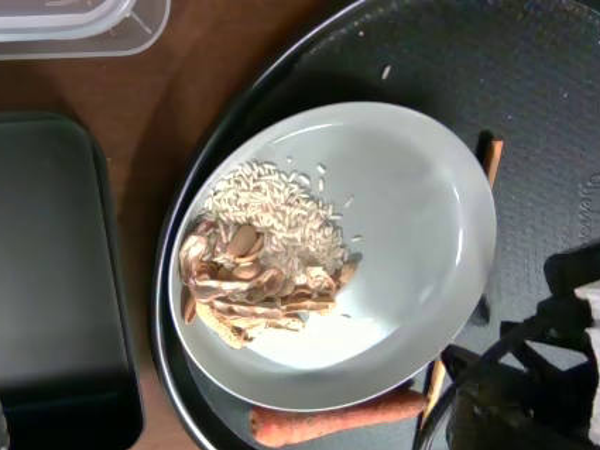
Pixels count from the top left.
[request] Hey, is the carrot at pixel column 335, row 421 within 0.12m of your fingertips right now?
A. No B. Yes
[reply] A
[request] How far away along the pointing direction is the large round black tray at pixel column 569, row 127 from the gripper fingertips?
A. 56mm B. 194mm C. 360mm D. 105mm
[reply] B
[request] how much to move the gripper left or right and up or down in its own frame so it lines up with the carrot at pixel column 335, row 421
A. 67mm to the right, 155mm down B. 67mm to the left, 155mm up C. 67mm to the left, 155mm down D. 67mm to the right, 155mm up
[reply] A
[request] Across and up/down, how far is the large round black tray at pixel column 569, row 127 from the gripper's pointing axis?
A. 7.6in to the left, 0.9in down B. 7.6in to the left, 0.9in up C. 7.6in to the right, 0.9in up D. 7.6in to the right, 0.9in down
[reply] C
